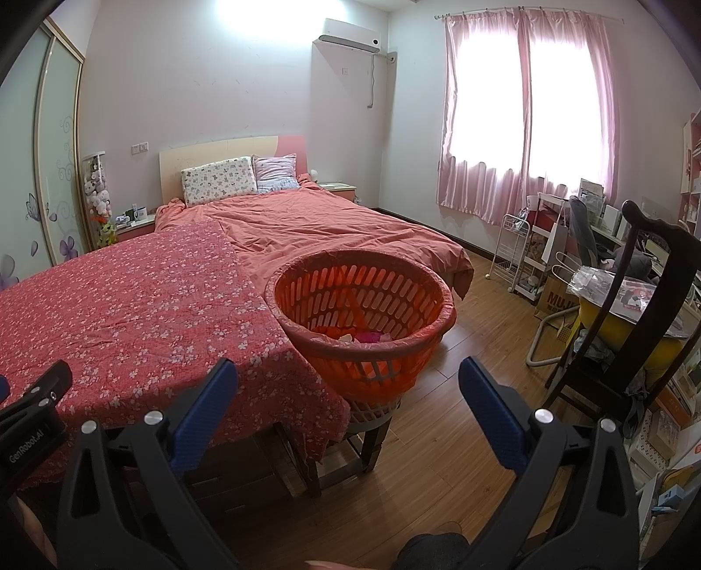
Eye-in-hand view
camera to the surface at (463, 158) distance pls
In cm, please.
223.1
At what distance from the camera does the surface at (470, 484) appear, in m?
0.670
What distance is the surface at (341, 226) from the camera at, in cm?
145.7
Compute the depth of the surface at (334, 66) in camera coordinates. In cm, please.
226.4
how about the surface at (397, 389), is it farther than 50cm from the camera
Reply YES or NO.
NO.
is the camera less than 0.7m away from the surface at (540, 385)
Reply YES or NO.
NO.
